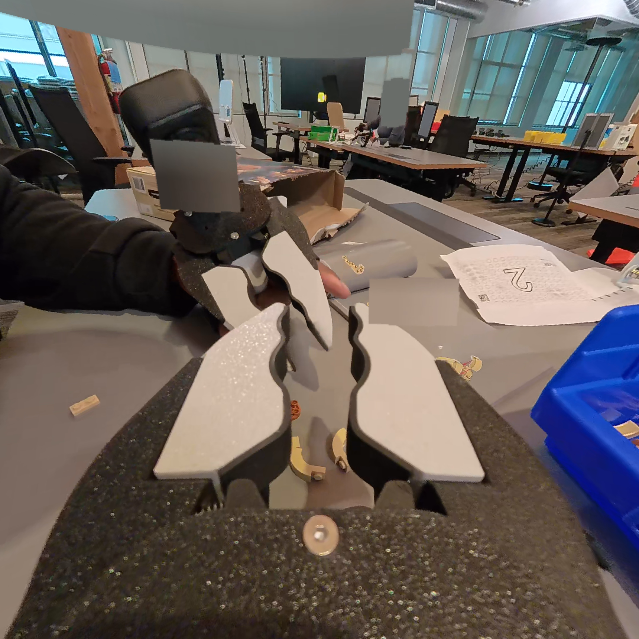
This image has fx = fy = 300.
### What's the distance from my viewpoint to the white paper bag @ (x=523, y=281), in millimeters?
380 mm

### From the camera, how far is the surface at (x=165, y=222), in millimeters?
533 mm

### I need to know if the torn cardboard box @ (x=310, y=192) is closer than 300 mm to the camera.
No

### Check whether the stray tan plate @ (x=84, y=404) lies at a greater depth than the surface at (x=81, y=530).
Yes

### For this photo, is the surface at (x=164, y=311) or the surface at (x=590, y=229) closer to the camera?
The surface at (x=164, y=311)

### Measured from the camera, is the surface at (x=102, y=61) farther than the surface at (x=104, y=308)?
Yes

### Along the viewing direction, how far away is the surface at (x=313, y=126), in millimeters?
3753 mm

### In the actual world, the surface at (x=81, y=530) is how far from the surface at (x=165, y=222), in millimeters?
571 mm

